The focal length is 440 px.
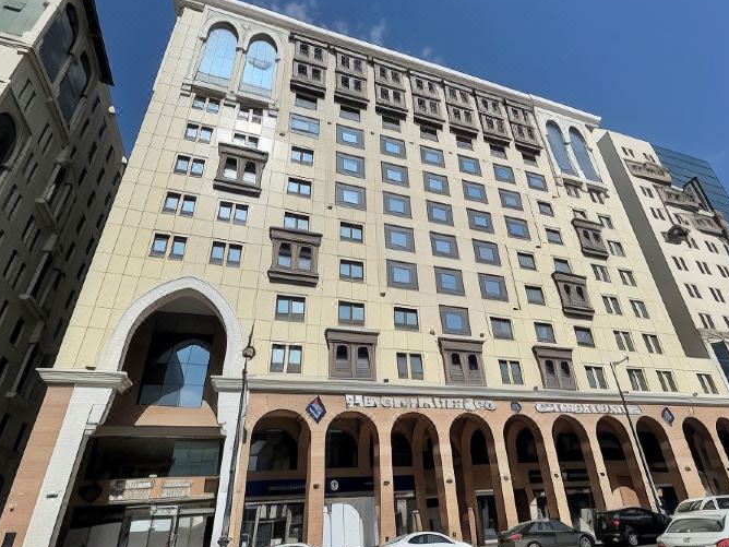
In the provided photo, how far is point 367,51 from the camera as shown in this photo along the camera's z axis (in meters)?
47.1

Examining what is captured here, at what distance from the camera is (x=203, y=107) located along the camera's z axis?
3635cm

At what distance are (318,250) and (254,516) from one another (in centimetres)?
1711

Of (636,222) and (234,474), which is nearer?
(234,474)

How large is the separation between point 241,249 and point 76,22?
29.0 metres

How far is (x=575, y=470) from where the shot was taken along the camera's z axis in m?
33.1

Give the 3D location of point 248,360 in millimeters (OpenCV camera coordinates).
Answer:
(-6505, 4980, 25922)

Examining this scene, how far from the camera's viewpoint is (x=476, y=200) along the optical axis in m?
40.0

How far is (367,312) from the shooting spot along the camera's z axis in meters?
30.2

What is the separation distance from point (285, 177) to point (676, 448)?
117 ft

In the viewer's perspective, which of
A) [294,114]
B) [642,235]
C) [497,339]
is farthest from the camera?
[642,235]

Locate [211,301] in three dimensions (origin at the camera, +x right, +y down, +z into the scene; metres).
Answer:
(-9.14, 1.71, 27.72)

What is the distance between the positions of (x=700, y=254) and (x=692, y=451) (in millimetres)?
23808

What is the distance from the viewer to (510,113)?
50464 mm

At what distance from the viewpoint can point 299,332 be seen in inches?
1109

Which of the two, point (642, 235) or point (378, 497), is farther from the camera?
point (642, 235)

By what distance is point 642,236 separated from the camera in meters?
48.7

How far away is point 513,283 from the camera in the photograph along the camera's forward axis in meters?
35.4

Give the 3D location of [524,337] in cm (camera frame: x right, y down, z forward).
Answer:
(1227, 489, 3269)

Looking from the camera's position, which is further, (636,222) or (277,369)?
(636,222)

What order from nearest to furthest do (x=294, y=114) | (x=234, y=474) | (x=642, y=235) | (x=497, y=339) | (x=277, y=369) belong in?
(x=234, y=474) → (x=277, y=369) → (x=497, y=339) → (x=294, y=114) → (x=642, y=235)

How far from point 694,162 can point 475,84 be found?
37.5 metres

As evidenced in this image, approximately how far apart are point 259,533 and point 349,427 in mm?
8193
